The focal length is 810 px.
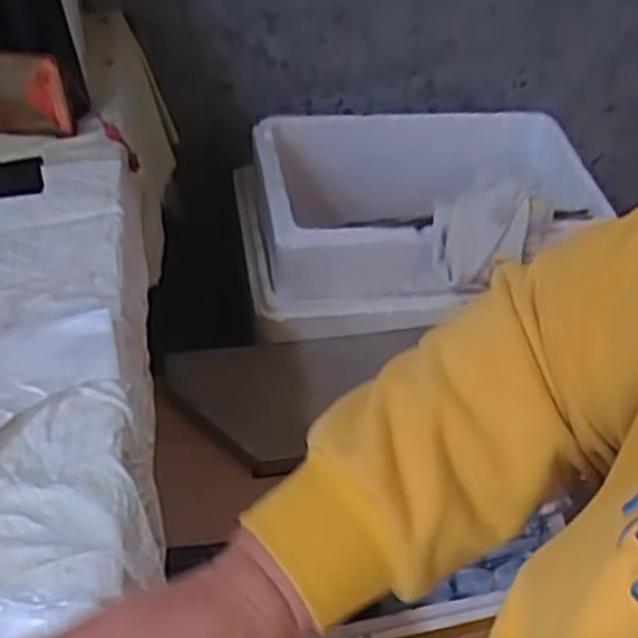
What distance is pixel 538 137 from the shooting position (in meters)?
1.137

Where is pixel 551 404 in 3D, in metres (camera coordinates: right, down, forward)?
(0.107, 0.039, 0.361)

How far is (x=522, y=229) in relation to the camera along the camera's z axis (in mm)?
970

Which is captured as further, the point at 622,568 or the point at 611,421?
the point at 611,421

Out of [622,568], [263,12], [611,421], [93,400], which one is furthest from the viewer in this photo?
[263,12]

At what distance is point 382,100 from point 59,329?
751 mm

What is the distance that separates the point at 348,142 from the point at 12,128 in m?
0.436

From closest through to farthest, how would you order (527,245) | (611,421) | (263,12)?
1. (611,421)
2. (527,245)
3. (263,12)

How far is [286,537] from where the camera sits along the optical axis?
0.360 meters

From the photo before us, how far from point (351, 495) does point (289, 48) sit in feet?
2.963

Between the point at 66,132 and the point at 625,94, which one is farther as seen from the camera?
the point at 625,94

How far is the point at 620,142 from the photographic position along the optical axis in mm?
1235

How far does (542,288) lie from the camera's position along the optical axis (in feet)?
1.241

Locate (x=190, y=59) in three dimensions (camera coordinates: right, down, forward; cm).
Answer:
(-16.0, -32.7, 114.0)

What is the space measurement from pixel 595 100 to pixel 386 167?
1.117 feet

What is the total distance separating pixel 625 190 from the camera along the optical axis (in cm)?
125.8

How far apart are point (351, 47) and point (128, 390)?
77.3 centimetres

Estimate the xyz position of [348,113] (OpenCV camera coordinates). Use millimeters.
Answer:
(44, -265, 1129)

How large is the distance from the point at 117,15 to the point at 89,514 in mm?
696

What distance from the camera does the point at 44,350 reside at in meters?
0.589

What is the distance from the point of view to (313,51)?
1.180 m

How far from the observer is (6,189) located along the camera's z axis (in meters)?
0.749

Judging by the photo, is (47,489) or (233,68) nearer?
(47,489)
